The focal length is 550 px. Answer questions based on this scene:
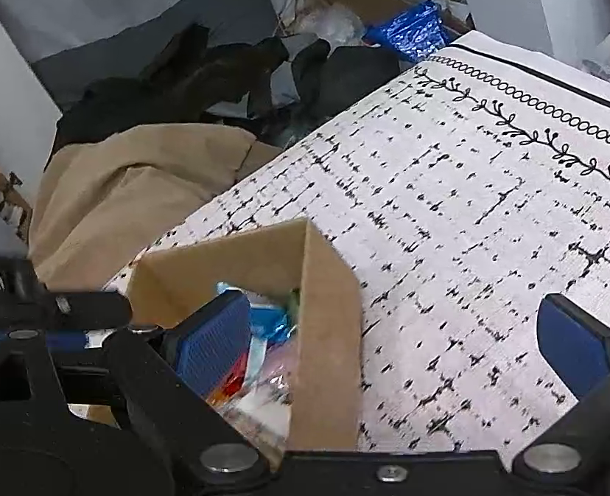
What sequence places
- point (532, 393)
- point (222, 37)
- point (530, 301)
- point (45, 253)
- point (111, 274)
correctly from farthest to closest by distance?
point (222, 37) → point (45, 253) → point (111, 274) → point (530, 301) → point (532, 393)

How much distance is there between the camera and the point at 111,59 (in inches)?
68.32

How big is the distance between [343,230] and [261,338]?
4.97 inches

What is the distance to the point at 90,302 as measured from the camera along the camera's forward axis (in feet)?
0.610

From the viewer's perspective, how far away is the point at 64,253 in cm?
73.8

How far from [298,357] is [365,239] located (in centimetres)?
18.3

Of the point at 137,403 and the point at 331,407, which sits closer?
the point at 137,403

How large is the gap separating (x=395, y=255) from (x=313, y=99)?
1.089 meters

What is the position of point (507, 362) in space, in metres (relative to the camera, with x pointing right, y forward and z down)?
(0.122, 0.319, 0.073)

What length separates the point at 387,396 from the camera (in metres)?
0.348

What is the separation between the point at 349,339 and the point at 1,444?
299 millimetres

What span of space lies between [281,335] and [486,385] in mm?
151

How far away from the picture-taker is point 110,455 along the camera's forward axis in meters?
0.061

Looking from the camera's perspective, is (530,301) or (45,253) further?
(45,253)

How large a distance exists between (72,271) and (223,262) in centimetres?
40.2

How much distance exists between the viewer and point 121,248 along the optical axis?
717 millimetres

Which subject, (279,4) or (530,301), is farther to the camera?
(279,4)

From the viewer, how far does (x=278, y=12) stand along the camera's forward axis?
6.169 feet

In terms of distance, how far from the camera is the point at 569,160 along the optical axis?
1.271ft

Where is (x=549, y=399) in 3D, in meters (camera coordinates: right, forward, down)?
(0.138, 0.290, 0.092)

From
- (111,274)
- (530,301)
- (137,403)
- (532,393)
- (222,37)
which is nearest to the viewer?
(137,403)

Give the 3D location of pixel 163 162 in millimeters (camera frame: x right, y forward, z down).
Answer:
(-242, 902, -138)

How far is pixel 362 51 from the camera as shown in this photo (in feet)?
4.835
